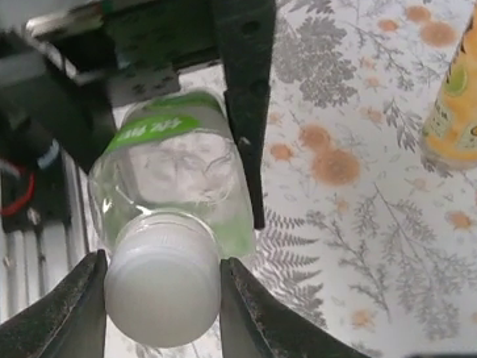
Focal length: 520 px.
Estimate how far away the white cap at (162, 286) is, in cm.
14.5
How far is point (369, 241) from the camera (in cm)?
46.4
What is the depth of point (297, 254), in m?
0.467
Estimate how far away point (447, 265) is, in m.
0.441
